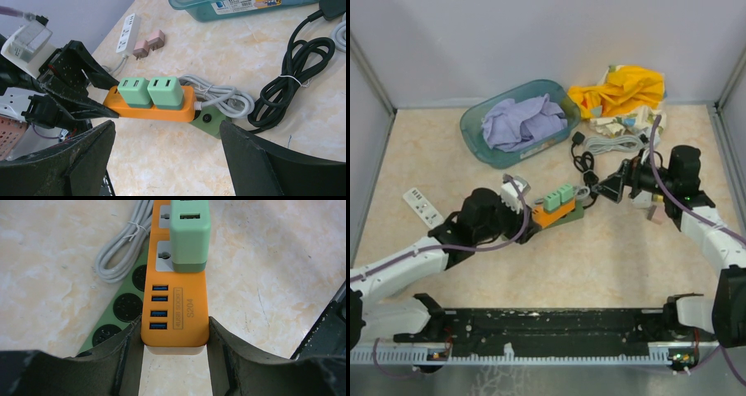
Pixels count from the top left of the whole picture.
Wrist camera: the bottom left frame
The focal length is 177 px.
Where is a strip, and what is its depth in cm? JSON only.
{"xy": [175, 310], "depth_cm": 12.6}
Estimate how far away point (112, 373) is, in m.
0.068
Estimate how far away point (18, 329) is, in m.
0.214
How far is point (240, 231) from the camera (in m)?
0.312
